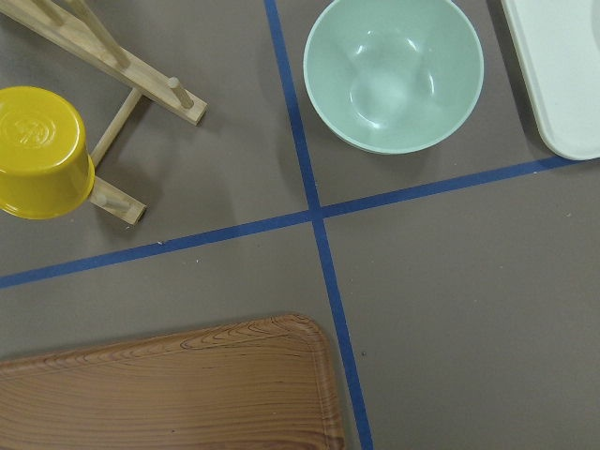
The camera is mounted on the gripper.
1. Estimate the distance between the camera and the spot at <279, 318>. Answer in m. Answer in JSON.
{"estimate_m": 0.36}
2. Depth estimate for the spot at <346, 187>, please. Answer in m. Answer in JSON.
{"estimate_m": 0.37}
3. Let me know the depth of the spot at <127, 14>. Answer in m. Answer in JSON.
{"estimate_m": 0.39}
